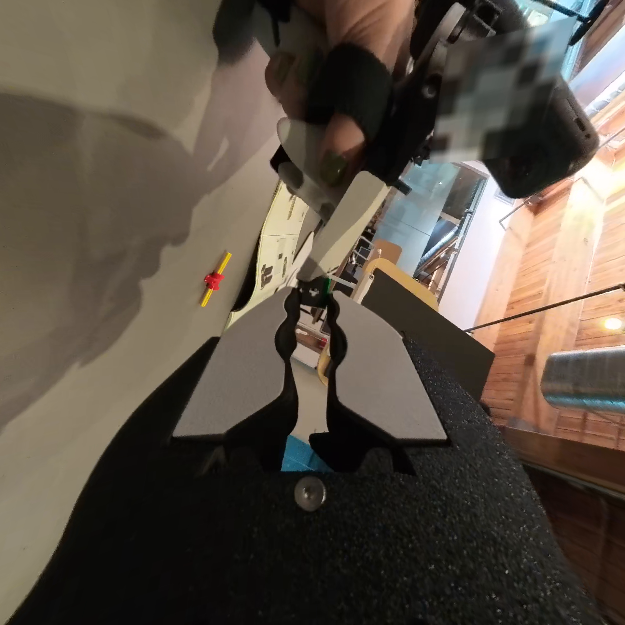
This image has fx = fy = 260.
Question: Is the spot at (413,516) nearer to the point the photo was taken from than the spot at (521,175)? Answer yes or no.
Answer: Yes.

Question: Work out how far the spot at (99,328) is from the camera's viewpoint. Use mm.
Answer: That's 149 millimeters.

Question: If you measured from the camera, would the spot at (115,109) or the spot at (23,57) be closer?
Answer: The nearer one is the spot at (23,57).

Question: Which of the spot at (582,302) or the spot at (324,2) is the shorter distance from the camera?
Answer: That's the spot at (324,2).

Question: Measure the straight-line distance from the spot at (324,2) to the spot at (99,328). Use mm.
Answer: 195 millimeters or so.

